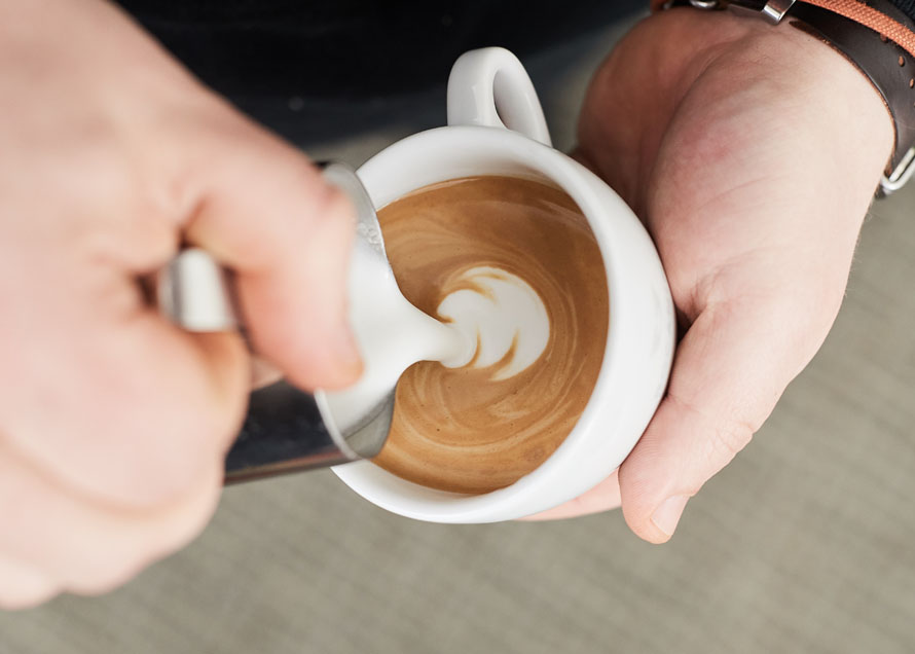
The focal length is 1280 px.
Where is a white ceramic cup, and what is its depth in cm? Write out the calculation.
Position in the image: (630, 278)
Edge pixels: (495, 47), (564, 500)
Size in the image = sqrt((564 - 495)^2 + (500 - 47)^2) = 458 px
Physical size: about 11.3 cm
Depth = focal length * physical size / size in the image = 1280 * 11.3 / 458 = 31.6 cm
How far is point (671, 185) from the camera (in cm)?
36.6
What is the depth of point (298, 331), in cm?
23.3
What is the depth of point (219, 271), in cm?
23.1
